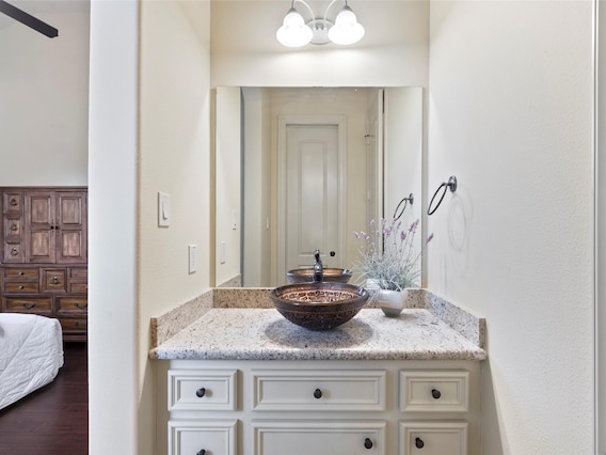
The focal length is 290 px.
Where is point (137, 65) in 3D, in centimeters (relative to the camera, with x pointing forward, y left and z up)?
(98, 55, 54)

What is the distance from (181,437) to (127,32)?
55.5 inches

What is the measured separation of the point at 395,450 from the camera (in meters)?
1.04

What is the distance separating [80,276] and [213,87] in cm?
283

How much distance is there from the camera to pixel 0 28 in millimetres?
3632

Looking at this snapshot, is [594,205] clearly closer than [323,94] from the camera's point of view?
Yes

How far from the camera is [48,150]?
11.8 ft

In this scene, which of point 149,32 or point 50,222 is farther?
point 50,222

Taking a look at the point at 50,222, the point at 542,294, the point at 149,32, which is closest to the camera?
the point at 542,294

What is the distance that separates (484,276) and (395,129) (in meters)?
0.95

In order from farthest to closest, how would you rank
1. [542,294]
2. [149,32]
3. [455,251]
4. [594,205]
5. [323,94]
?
[323,94], [455,251], [149,32], [542,294], [594,205]

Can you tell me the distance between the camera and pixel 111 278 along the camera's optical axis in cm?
97

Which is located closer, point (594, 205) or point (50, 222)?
point (594, 205)

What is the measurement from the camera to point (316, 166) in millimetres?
1655

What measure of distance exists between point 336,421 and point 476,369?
0.55 meters

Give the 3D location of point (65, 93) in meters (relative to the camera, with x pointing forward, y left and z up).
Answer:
(3.60, 2.86, 1.62)

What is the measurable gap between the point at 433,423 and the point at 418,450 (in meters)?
0.11

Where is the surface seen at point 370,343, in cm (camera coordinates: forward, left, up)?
(109, -26, -44)

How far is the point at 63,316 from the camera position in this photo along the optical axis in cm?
323

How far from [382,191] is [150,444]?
1.50 meters

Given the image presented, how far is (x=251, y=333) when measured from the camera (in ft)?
3.96

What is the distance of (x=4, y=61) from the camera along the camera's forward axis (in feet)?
11.9

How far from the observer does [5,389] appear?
2.25 meters
